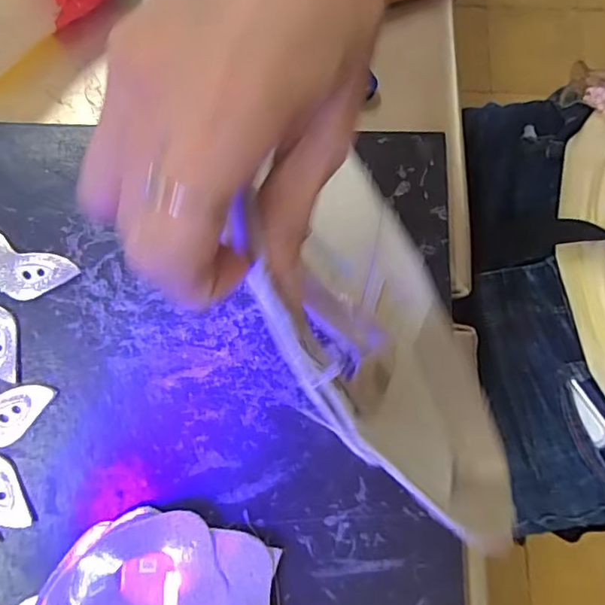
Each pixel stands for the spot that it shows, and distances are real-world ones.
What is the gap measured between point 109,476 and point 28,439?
0.044 metres

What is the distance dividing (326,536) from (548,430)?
0.189 meters

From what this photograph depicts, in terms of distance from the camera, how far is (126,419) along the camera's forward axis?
27.0cm

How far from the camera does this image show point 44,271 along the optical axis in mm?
268

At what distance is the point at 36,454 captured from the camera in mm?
261

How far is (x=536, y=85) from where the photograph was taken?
123.7cm

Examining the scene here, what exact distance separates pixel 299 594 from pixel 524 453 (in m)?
0.197

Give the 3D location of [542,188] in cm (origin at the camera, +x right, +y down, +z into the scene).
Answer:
(16.3, -8.1, 39.2)

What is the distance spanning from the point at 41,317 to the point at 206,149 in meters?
0.192

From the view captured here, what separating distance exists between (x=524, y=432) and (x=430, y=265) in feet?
0.543

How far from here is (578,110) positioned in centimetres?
39.5

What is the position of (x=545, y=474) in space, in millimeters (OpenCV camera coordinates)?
(158, 110, 401)

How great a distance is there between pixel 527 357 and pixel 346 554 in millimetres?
189

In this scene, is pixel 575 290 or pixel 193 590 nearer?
pixel 193 590

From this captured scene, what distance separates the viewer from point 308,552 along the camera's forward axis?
274 mm

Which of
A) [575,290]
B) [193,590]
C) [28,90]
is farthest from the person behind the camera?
[575,290]

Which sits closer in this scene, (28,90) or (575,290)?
(28,90)

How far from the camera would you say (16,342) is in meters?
0.264

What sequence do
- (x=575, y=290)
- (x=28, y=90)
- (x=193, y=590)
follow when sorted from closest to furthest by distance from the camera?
(x=193, y=590) < (x=28, y=90) < (x=575, y=290)

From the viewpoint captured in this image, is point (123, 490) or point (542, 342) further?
point (542, 342)

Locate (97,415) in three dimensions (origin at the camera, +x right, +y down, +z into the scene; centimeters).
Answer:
(-10.3, 5.5, 26.8)

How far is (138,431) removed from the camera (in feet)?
0.887

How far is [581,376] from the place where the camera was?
0.375 m
